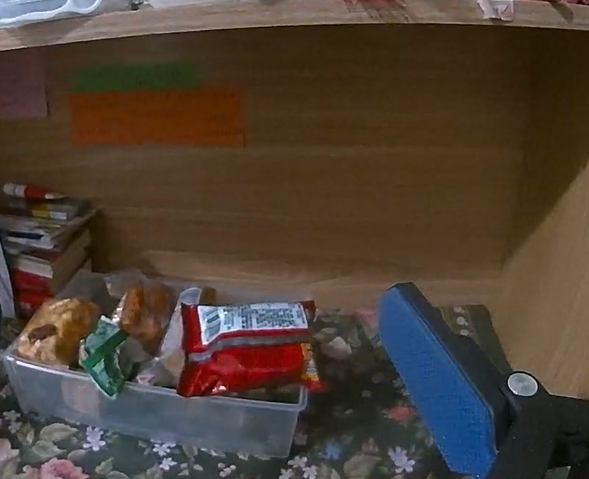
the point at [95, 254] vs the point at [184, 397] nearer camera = point at [184, 397]
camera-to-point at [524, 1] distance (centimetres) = 20.5
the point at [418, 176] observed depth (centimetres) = 47.6
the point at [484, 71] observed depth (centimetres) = 41.9
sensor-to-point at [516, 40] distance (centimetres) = 40.0
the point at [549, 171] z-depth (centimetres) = 39.0
